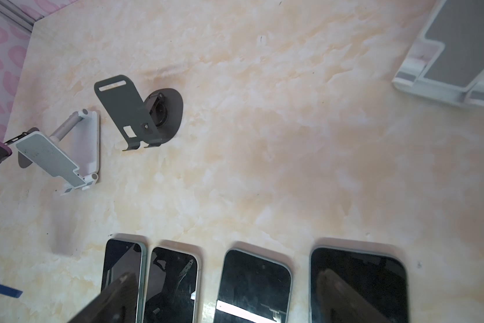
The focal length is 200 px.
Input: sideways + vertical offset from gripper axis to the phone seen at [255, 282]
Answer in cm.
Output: right by 3.1 centimeters, down by 9.3 centimeters
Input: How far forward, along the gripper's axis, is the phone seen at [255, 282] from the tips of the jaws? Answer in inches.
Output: 2.6 inches
